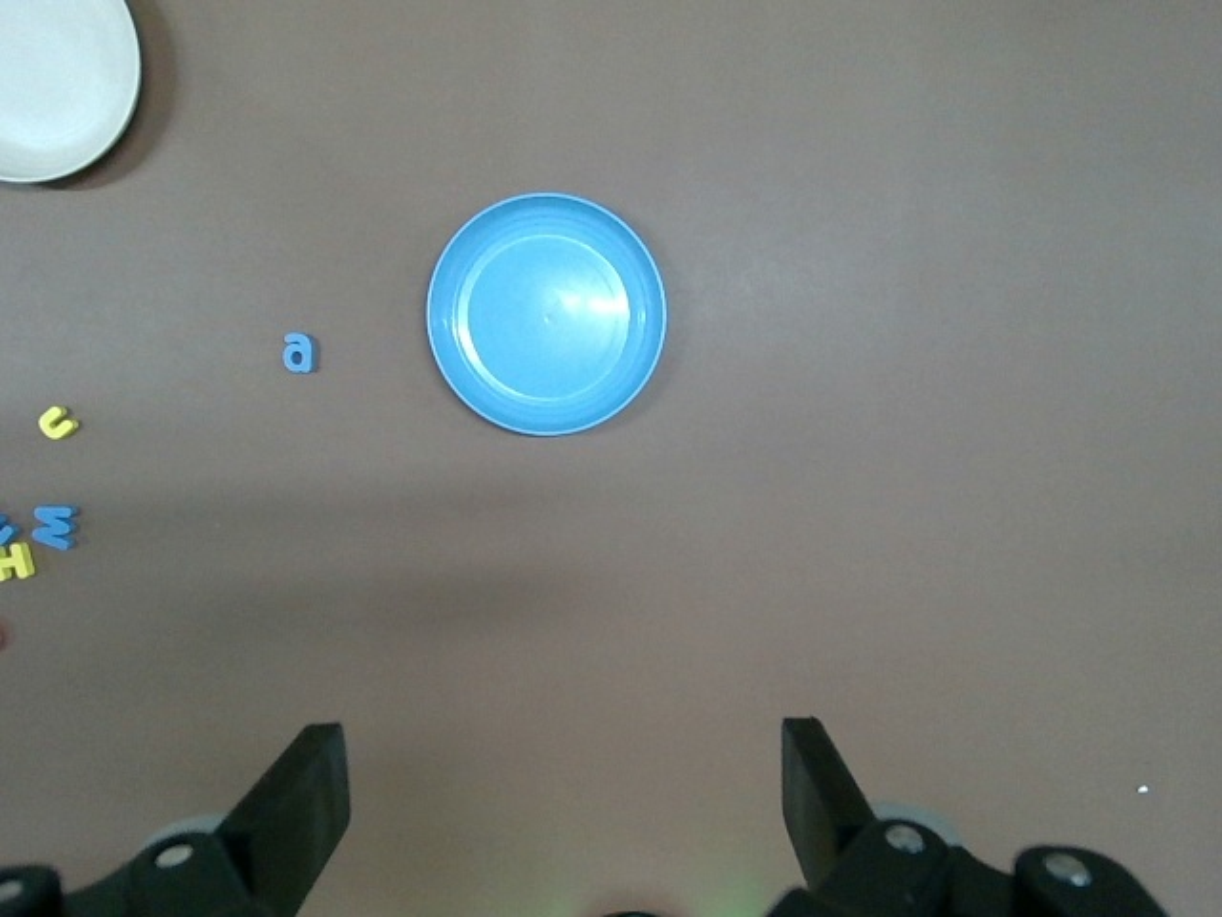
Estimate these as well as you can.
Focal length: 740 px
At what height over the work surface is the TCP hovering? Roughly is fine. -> 49cm.
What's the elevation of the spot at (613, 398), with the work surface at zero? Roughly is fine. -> 2cm.
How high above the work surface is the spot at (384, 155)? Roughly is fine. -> 0cm.
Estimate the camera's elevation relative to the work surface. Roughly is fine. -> 65cm.
